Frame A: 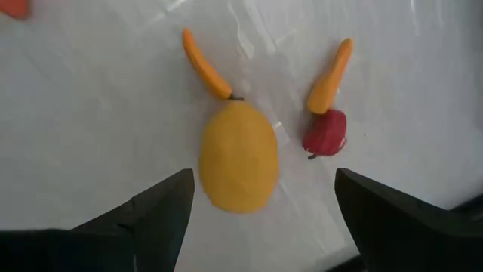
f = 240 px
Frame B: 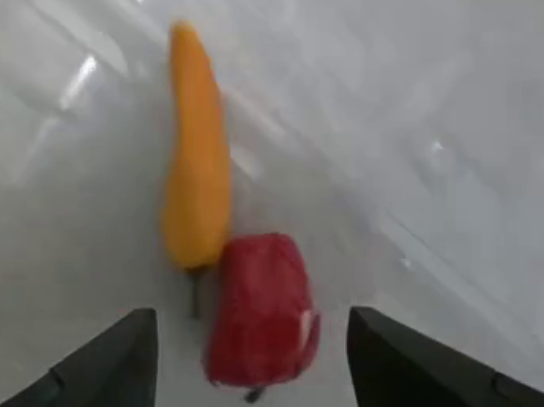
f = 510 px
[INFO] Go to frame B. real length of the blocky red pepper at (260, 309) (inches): 1.4
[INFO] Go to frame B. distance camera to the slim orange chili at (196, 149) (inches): 4.4
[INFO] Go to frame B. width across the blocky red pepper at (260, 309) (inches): 0.9
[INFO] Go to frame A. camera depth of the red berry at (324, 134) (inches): 7.1
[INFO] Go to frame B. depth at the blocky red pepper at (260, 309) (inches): 4.5
